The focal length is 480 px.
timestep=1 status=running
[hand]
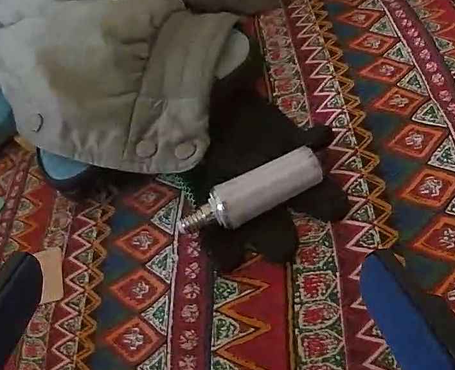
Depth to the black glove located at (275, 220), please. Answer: Approx. 30.9 cm.
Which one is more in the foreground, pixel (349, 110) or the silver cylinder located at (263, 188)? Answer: The silver cylinder located at (263, 188).
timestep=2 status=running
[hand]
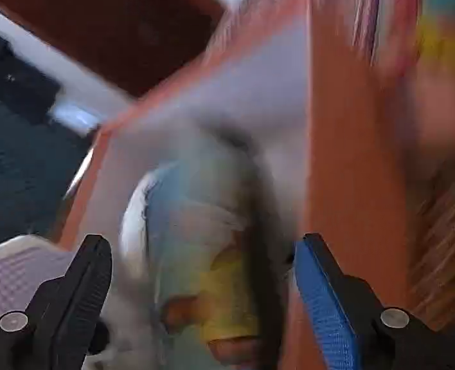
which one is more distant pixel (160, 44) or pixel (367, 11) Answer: Pixel (160, 44).
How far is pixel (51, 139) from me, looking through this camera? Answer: Approx. 220.5 cm.
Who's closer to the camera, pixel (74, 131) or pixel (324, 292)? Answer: Pixel (324, 292).
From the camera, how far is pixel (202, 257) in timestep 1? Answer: Approx. 32.0 cm.
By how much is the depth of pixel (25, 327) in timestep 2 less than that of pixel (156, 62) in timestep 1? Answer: 30.8 cm.
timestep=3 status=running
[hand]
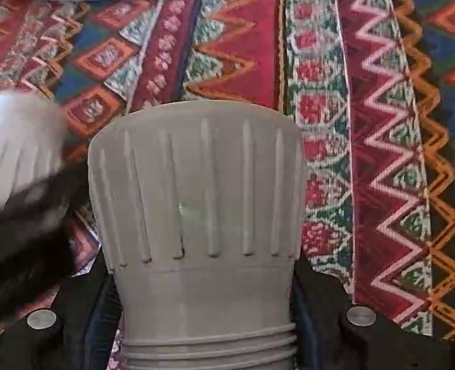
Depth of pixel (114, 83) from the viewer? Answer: Approx. 29.4 cm.
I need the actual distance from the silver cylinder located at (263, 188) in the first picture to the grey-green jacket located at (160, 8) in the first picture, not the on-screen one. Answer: Approx. 20.7 cm.
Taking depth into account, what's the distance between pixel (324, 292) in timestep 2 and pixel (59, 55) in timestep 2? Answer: Approx. 173.1 cm.
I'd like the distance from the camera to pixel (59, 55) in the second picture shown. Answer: Approx. 161.4 cm.
